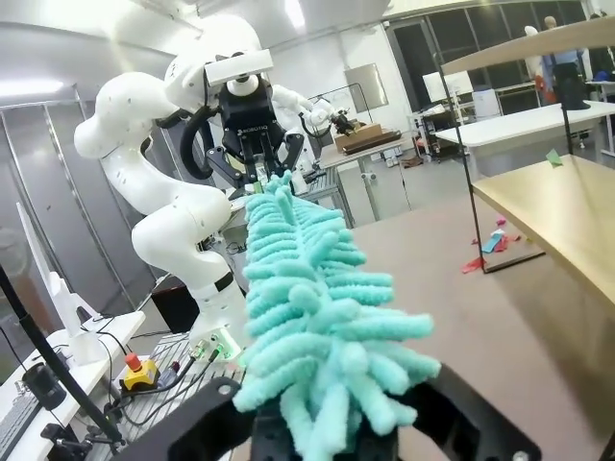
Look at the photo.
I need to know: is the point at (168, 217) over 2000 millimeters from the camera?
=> No.
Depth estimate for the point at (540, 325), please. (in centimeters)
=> Looking through the camera, the point at (540, 325) is about 38.0 centimeters away.
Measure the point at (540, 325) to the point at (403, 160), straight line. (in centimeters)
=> Taking depth into account, the point at (540, 325) and the point at (403, 160) are 544.2 centimeters apart.
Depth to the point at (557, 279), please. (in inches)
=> From the lens, the point at (557, 279) is about 17.4 inches away.
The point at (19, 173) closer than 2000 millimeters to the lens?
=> No.
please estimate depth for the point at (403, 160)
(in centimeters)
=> The point at (403, 160) appears at a camera distance of 548.4 centimeters.
